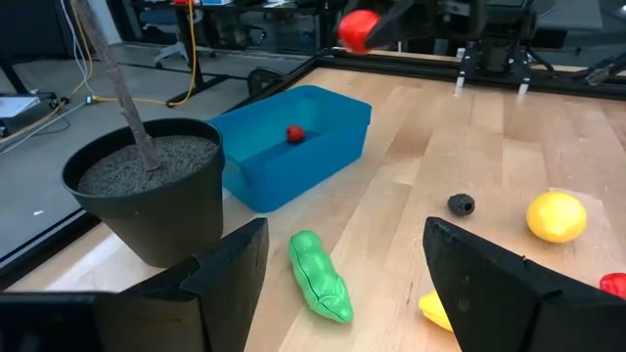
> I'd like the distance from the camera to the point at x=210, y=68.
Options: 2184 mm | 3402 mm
3402 mm
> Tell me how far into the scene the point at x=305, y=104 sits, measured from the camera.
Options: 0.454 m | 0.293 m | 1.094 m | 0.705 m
0.454 m
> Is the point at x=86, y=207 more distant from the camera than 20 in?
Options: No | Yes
No
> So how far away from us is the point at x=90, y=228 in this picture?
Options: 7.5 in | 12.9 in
12.9 in
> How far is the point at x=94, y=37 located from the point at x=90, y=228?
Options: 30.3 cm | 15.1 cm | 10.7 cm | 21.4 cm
21.4 cm
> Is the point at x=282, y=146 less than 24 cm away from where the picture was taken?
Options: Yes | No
No
